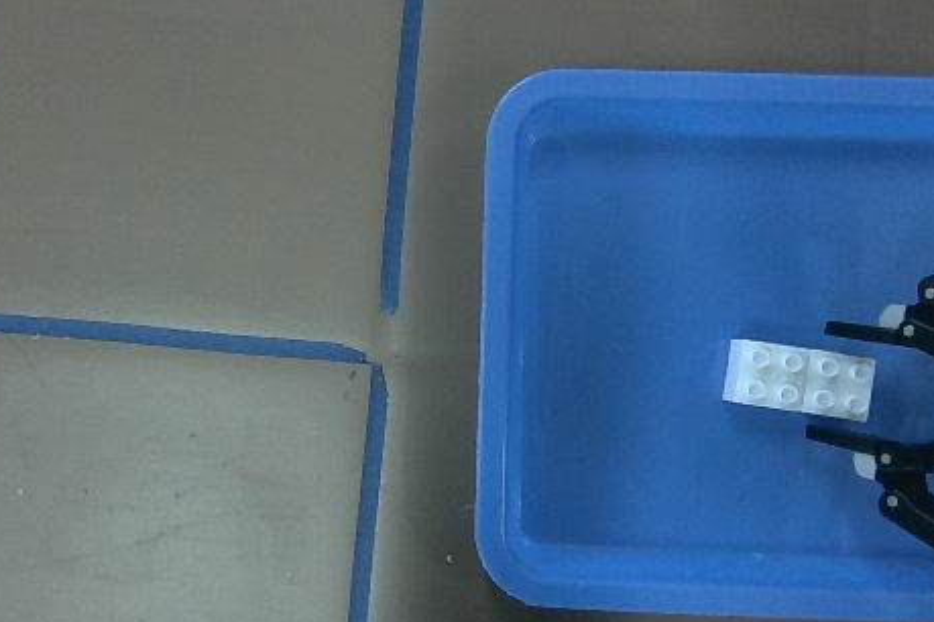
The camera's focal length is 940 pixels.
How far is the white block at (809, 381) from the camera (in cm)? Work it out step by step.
Physical size ~ 6.9 cm
Edges: (728, 369), (869, 390)
Apparent size = sqrt((869 - 728)**2 + (390 - 369)**2) = 143 px
Depth = focal length * physical size / apparent size = 940 * 6.9 / 143 = 45.4 cm
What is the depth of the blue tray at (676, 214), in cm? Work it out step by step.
Physical size ~ 26.3 cm
Edges: (743, 615), (756, 76)
Apparent size = sqrt((756 - 743)**2 + (615 - 76)**2) = 539 px
Depth = focal length * physical size / apparent size = 940 * 26.3 / 539 = 45.9 cm
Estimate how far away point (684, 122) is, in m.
0.488
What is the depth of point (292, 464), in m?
0.500
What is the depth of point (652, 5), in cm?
49.9
